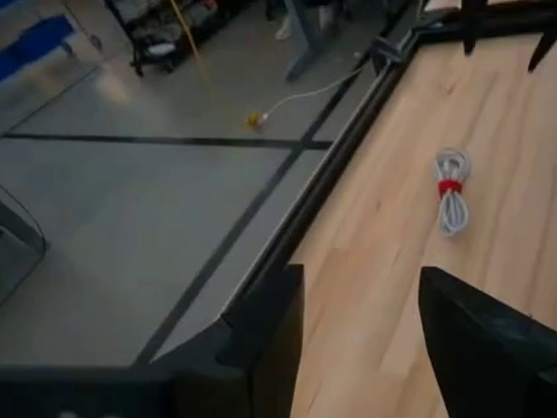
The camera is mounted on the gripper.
> Can you tell me which is farther away, pixel (539, 247) or pixel (157, 86)?
pixel (157, 86)
> Could you check which is nearer to the camera, pixel (62, 148) or pixel (395, 161)?
pixel (395, 161)
> How far away from the viewer does pixel (312, 89) sit? I need it in m. Number only.
2.75
> How far off is pixel (63, 223) from whoever took this picture? I need it in m. Number only.
2.70
> Length of the straight line joining pixel (63, 223) and pixel (539, 247)? I need it in m. Number only.
2.79
> Need depth of pixel (158, 162) from the camera. I need it in m. Number only.
2.81
